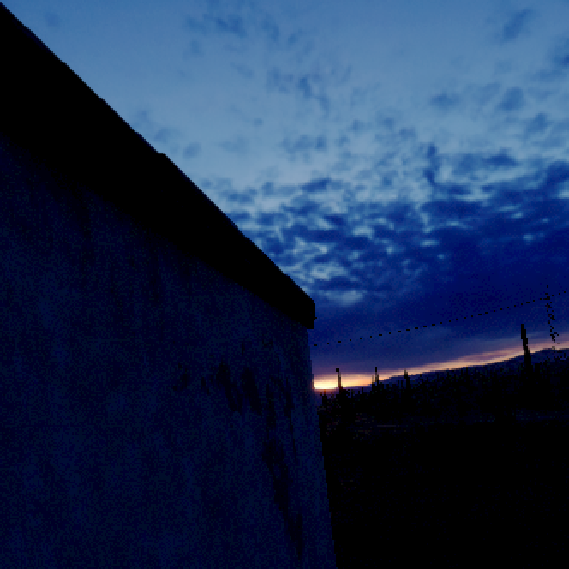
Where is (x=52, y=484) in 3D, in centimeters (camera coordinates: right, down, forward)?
(-57, 50, 141)

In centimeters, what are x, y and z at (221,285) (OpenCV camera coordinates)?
(-31, 3, 295)

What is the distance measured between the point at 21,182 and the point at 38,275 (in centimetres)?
24

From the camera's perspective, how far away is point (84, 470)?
1.54 metres

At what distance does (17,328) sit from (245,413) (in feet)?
5.58

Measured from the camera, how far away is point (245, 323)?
10.7 ft

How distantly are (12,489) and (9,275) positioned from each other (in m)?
0.50

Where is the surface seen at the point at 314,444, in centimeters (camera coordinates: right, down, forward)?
(26, 139, 456)

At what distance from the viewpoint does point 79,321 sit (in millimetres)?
1667

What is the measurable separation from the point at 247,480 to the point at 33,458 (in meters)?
1.59

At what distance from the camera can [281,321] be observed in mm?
4164

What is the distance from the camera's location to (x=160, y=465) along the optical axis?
194cm

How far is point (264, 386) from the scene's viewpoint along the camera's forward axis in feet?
11.2

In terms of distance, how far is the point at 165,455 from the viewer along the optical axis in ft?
6.55

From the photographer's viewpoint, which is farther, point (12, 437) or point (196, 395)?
point (196, 395)

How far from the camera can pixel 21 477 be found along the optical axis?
4.32ft

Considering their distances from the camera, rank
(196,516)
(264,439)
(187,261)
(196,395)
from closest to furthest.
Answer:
(196,516)
(196,395)
(187,261)
(264,439)

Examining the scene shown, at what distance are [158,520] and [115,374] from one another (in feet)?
1.72

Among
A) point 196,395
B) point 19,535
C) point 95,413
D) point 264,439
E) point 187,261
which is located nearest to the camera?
point 19,535

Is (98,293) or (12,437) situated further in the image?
(98,293)

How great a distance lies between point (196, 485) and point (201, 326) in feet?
2.35

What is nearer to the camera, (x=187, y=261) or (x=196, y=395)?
(x=196, y=395)

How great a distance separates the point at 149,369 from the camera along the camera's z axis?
79.3 inches
